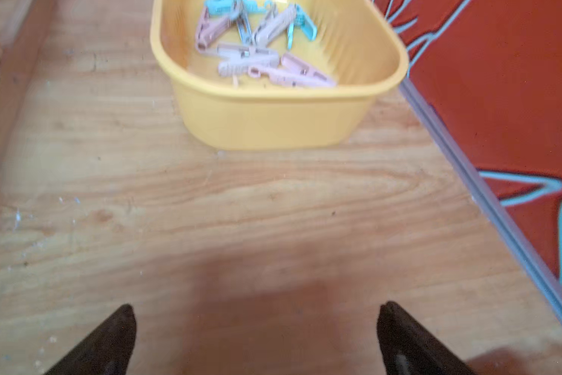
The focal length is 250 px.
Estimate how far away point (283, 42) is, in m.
0.269
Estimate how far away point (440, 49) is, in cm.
30.5
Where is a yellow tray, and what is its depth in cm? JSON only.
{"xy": [260, 115], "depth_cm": 15.5}
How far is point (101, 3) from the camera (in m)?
0.279
